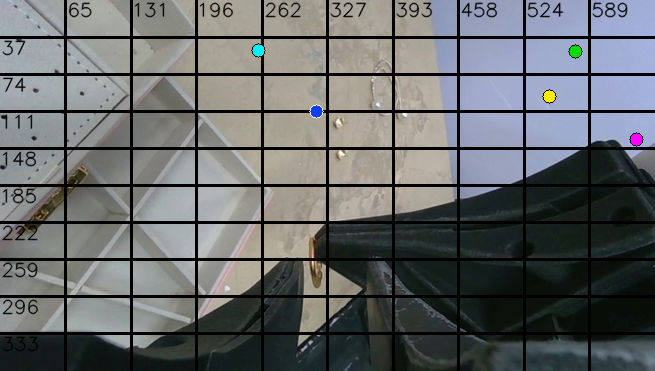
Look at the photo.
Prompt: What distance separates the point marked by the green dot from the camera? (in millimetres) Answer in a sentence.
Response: The distance from the camera to the point marked by the green dot is 588 millimetres.

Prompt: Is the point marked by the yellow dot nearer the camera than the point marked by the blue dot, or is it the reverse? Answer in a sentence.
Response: In the comparison between the point marked by the yellow dot and the point marked by the blue dot, the closer to the camera is the point marked by the blue dot.

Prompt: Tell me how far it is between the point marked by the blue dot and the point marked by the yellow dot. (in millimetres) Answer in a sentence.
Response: In the real scene, the point marked by the blue dot and the point marked by the yellow dot are separated by 427 millimetres, point to point.

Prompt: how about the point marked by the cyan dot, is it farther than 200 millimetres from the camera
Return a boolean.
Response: true

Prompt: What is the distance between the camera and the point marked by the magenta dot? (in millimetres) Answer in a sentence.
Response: The point marked by the magenta dot appears at a camera distance of 567 millimetres.

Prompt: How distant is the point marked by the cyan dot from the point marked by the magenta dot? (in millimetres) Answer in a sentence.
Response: From the point marked by the magenta dot to the point marked by the cyan dot it is 571 millimetres.

